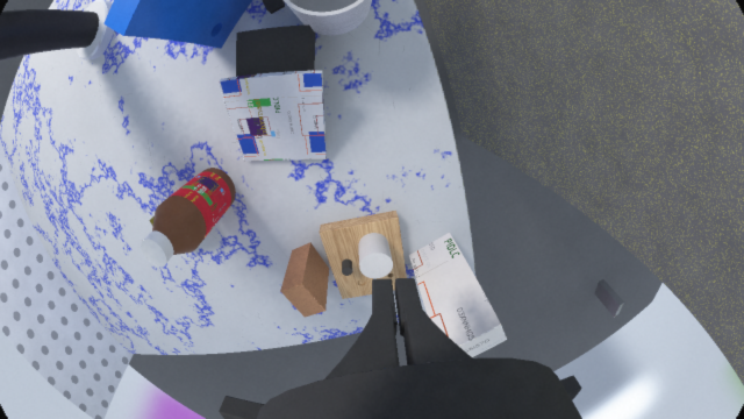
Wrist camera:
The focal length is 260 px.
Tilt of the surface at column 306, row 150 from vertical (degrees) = 62
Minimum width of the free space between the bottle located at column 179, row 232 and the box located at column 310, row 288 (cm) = 10.1
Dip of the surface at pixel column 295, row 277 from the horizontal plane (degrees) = 90
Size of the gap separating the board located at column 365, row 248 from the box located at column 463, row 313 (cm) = 0.9
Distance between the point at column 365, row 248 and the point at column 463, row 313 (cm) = 12.8
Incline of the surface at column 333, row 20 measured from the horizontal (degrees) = 90
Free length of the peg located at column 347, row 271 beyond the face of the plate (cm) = 1.7
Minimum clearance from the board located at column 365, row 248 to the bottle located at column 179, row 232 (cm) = 11.6
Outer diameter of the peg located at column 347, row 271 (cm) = 1.4
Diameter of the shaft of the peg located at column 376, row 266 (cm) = 3.7
